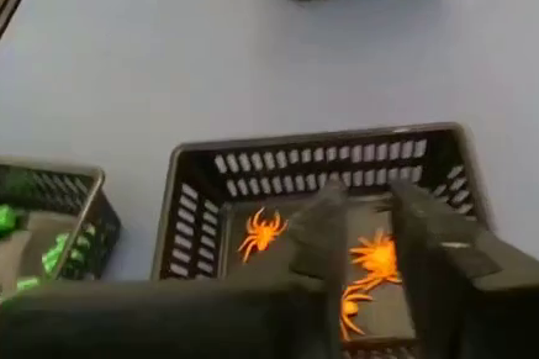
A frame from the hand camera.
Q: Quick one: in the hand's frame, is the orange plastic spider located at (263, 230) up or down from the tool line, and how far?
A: For the arm to point straight at the orange plastic spider located at (263, 230), its up/down shift in the end effector's frame is 80 mm down.
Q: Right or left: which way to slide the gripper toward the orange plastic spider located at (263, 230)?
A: To center on the orange plastic spider located at (263, 230), the arm must translate left.
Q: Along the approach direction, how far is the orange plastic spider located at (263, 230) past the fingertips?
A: The gripper's remaining advance to be level with the orange plastic spider located at (263, 230) is 108 mm.
